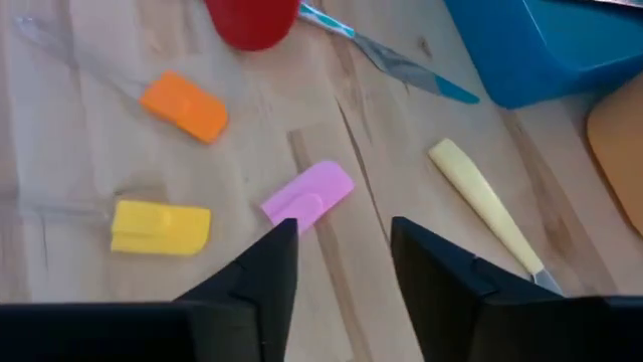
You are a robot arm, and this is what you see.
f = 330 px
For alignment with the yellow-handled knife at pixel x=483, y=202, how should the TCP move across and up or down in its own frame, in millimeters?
101 mm right, 38 mm down
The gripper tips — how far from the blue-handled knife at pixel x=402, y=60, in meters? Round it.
around 0.19 m
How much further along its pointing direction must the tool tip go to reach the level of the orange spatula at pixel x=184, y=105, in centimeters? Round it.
around 14 cm
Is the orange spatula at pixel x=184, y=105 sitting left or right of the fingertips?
left
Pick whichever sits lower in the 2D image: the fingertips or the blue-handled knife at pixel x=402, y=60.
the fingertips
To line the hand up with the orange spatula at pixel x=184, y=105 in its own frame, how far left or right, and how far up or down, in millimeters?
106 mm left, 24 mm up
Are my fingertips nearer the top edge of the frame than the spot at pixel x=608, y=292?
yes
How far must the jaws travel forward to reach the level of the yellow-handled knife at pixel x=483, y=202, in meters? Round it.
around 0.11 m
